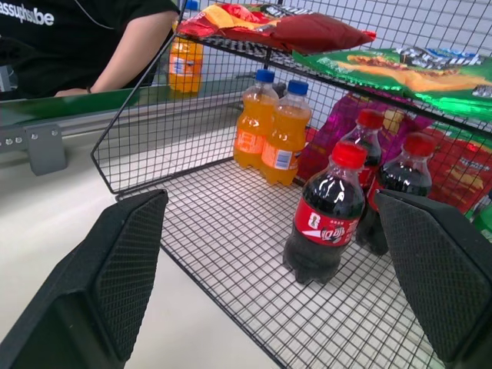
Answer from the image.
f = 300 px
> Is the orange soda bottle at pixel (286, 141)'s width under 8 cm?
Yes
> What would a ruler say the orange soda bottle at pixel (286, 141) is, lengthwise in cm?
Roughly 15.3 cm
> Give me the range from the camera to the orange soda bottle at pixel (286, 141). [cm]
Roughly 43.9 cm
